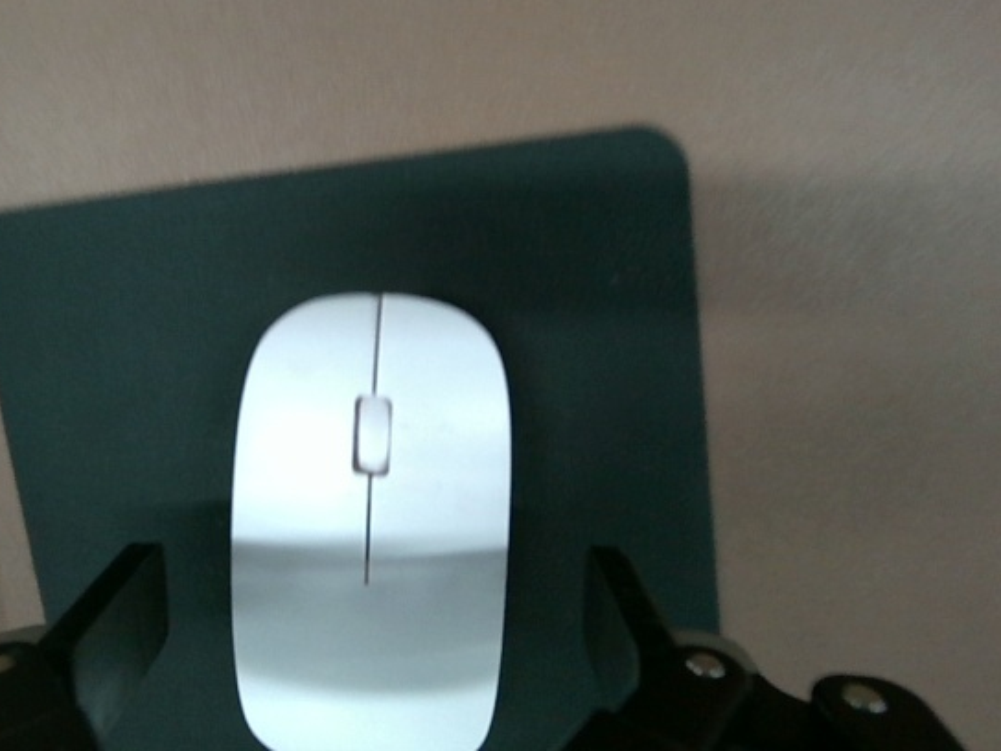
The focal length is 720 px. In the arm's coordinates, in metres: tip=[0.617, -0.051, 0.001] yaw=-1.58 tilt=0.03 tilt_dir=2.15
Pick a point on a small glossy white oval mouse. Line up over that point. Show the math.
Small glossy white oval mouse: at (370, 510)
Going straight down, the gripper lands at: (375, 586)
Offset right in the image ≈ 0.001 m
Offset up in the image ≈ 0.023 m
Image right, in the arm's axes = (cos(yaw), sin(yaw)) = (cos(-1.58), sin(-1.58)) = (-0.009, -1.000)
Image up, in the arm's axes = (-sin(yaw), cos(yaw)) = (1.000, -0.009)
Move = offset right × image right + offset up × image up = 0.001 × (-0.009, -1.000) + 0.023 × (1.000, -0.009) = (0.023, -0.001) m
Goal = tip + move = (0.617, -0.051) + (0.023, -0.001) = (0.640, -0.052) m
Distance to move = √(0.023² + (-0.001)²) = 0.023 m
Lined up to begin with (within 0.02 m)? 0.023 ≥ 0.02, so no
